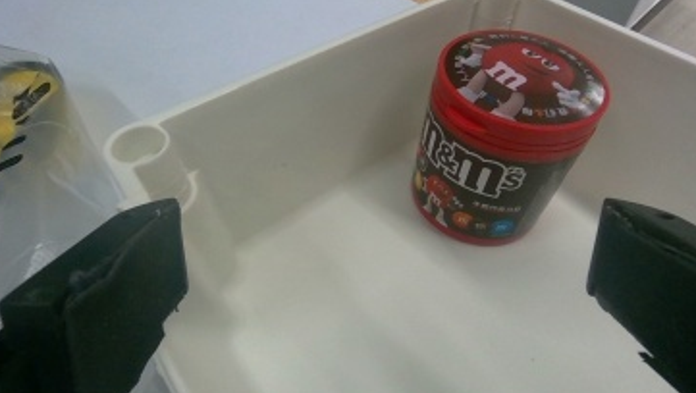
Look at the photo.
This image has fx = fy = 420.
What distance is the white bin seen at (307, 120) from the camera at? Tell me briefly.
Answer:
Estimated at 0.17 m.
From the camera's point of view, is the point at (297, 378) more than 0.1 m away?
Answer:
Yes.
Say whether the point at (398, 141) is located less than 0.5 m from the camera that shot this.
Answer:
Yes.
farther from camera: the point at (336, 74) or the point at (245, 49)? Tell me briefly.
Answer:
Probably the point at (245, 49).
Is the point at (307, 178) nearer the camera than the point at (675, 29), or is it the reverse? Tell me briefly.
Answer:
Should be the point at (307, 178).
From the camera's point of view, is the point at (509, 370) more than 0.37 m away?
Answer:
No.
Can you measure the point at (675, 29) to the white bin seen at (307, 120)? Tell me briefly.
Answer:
approx 1.93 m
